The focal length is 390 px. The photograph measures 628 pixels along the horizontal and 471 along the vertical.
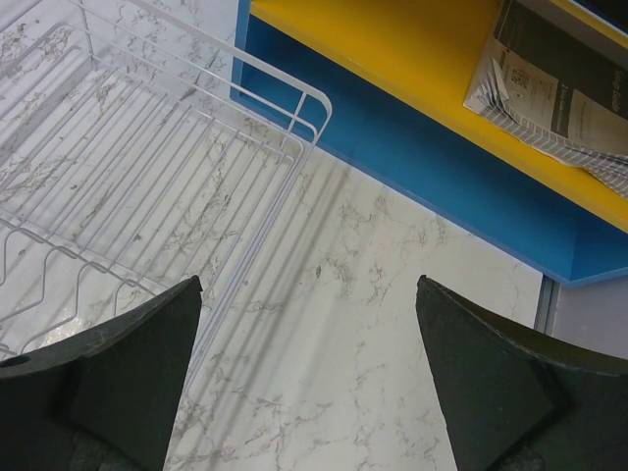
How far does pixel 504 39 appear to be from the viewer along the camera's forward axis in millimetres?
405

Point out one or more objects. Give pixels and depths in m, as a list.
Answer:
- folded newspaper [549, 98]: 0.388 m

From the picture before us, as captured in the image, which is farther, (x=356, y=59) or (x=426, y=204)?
(x=426, y=204)

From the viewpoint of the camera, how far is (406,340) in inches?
16.73

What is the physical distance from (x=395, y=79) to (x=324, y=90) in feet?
0.524

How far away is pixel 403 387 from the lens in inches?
16.04

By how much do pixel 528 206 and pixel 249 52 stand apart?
1.345 ft

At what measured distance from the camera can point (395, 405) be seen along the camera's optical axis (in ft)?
1.307

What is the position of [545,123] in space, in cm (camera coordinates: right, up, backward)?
(22.6, 11.0, -37.0)

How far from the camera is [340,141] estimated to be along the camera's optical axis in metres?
0.478

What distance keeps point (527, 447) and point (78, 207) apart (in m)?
0.422

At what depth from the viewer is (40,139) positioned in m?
0.397

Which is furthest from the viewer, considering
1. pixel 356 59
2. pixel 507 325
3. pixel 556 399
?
pixel 356 59

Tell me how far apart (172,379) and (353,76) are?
1.600 ft

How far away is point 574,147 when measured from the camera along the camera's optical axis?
360 mm

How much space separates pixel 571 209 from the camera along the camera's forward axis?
0.538 m

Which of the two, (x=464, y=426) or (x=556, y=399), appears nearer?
(x=556, y=399)

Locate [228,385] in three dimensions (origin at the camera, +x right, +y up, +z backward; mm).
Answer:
(-80, -142, -365)
